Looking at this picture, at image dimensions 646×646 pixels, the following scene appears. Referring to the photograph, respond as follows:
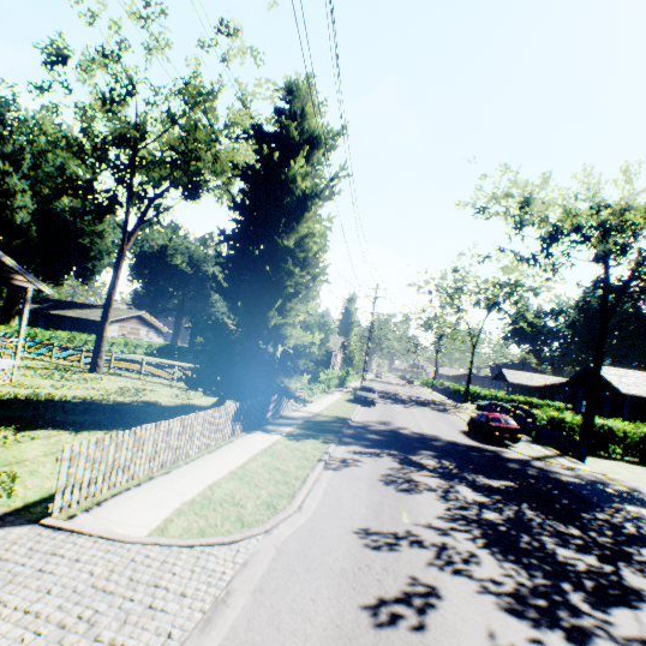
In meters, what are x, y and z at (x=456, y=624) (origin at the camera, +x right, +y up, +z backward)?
(1.88, -4.29, -5.31)

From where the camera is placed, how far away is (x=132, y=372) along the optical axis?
2609cm

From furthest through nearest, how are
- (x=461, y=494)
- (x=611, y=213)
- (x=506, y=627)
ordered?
1. (x=611, y=213)
2. (x=461, y=494)
3. (x=506, y=627)

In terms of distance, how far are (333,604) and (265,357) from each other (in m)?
10.9

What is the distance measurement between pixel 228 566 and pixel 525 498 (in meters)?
10.5

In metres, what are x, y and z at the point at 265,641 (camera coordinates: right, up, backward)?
(-0.68, -3.77, -4.29)

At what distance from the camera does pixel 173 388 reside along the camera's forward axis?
23692mm

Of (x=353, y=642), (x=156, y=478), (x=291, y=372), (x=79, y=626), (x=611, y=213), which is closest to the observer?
(x=79, y=626)

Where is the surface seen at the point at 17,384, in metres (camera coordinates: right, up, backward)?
(-13.98, -2.85, -16.61)

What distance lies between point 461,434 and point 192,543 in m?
22.3

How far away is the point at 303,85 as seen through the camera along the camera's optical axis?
765 inches

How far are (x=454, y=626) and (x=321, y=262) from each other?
15083mm

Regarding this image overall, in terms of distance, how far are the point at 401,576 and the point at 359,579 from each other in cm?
81

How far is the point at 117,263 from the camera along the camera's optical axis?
25422 mm

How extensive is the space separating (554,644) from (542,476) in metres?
12.6

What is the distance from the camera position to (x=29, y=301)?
17.0 meters

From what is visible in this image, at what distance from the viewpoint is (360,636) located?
469 cm

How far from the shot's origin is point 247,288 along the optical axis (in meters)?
17.0

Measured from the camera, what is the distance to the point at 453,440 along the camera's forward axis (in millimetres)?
21892

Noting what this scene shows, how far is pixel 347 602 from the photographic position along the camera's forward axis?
17.6 ft

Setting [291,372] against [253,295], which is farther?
[253,295]

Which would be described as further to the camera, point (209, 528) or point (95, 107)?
point (95, 107)

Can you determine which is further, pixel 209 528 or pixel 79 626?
pixel 209 528
